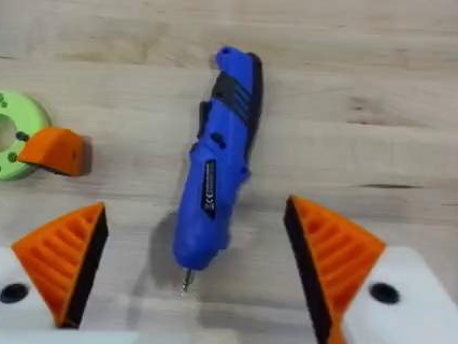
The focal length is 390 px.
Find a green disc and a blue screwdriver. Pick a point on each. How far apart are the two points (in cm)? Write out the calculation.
Green disc: pixel (0, 103), depth ≈ 38.1 cm
Blue screwdriver: pixel (231, 111), depth ≈ 34.9 cm
Difference across the image ≈ 22.1 cm
Depth difference = 38.1 - 34.9 = 3.2 cm
Straight-line distance = sqrt(difference across the image^2 + depth difference^2) = sqrt(22.1^2 + 3.2^2) = 22.3 cm
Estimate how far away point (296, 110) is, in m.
0.39
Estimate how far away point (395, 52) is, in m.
0.39
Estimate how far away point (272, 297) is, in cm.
36.9
